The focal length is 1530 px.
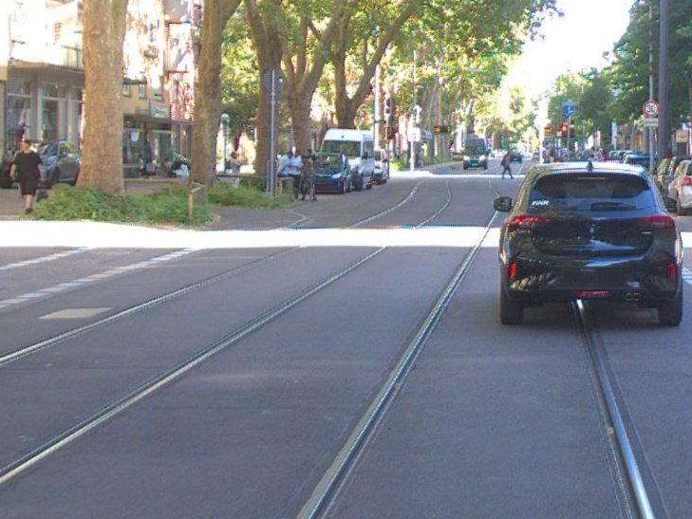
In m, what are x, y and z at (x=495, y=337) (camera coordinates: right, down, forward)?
(1.27, 0.64, 13.12)

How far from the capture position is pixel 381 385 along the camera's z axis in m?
10.7

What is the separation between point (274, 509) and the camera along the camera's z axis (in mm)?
6991

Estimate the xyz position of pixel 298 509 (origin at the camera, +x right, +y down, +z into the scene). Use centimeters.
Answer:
(-20, 106, 701)

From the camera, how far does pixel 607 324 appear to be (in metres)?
13.9

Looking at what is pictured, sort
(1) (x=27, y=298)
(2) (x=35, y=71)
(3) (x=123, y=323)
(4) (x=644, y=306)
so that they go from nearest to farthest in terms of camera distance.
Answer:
1. (4) (x=644, y=306)
2. (3) (x=123, y=323)
3. (1) (x=27, y=298)
4. (2) (x=35, y=71)

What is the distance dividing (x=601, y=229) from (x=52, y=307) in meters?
6.16

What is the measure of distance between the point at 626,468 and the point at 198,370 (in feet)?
15.1

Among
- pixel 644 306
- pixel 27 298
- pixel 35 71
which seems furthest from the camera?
pixel 35 71

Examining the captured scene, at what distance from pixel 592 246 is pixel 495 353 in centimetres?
171

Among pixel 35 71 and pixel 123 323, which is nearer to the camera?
pixel 123 323

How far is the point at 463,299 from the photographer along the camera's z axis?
16.5m

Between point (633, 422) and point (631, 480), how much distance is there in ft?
4.76

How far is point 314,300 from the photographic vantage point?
16795 millimetres

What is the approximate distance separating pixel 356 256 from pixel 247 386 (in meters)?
13.7

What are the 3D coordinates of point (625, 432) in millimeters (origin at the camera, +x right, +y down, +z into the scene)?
(1584, 945, 8684)

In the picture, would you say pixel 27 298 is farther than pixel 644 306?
Yes

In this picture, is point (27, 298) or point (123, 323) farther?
point (27, 298)

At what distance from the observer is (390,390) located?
33.4 feet

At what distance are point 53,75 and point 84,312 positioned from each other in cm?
5430

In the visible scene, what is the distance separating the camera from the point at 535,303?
1361 cm

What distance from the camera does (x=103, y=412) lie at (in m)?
9.73

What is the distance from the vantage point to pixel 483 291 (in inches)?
694
